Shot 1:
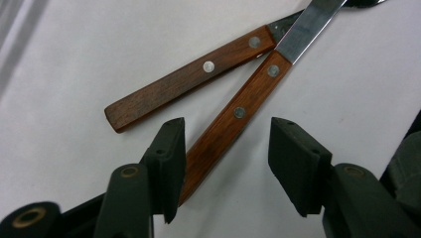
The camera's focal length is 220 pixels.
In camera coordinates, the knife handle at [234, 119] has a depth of 11.6 centimeters.
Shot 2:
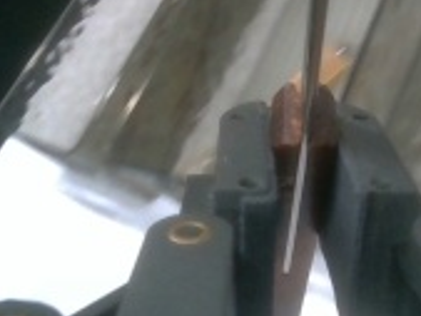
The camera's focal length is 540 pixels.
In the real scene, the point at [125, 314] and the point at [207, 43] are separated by 32.0 centimeters, point to point.
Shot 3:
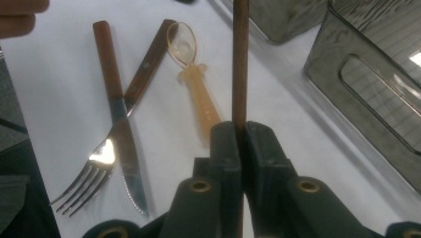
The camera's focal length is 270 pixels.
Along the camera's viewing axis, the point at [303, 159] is 21.3 centimeters out.
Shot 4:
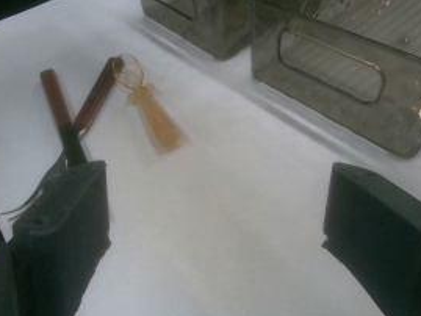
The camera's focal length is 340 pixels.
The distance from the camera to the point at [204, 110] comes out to 29.6 centimeters.
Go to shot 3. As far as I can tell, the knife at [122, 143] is 22.1 centimeters from the camera.
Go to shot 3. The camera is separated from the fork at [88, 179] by 21.3 centimeters.
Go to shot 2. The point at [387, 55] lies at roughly 23.9 centimeters from the camera.
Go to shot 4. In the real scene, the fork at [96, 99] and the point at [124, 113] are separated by 3.3 centimeters, point to point.
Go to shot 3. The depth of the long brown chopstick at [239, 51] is 8.5 centimeters.
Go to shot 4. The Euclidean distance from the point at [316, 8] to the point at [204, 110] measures 15.4 centimeters.
